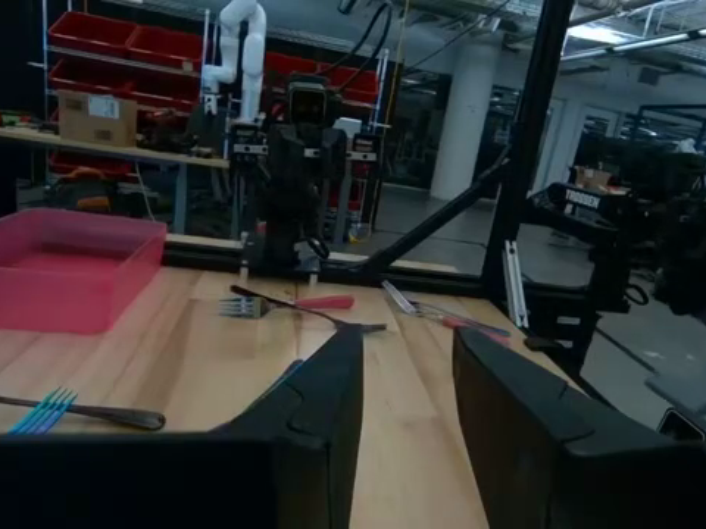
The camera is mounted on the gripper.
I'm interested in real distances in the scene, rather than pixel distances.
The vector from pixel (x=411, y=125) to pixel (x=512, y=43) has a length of 4.3 ft.
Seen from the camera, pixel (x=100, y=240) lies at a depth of 2.3 ft.
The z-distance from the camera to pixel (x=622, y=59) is 14.5 ft.
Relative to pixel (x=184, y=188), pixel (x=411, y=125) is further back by 6.4 ft.
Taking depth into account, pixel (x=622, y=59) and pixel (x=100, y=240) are 16.8 ft apart.
